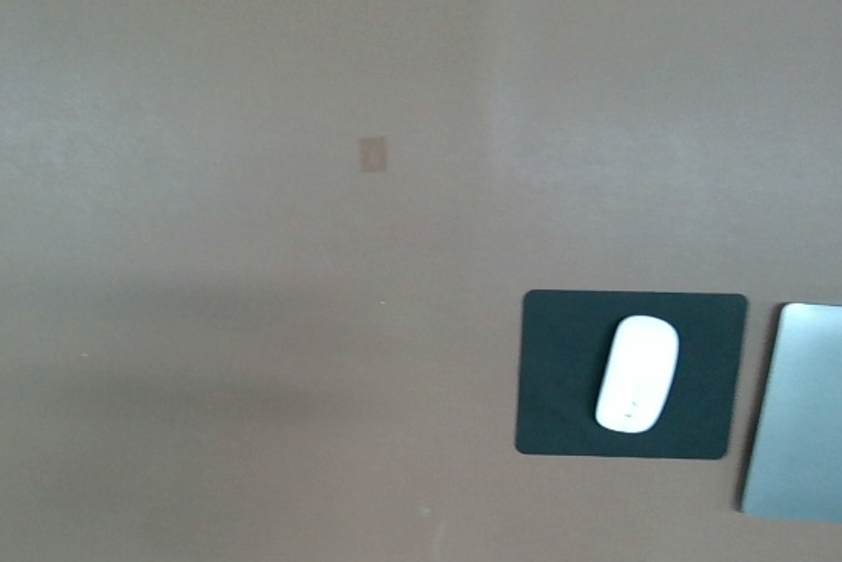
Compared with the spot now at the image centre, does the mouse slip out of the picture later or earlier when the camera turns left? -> earlier
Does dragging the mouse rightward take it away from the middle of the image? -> yes
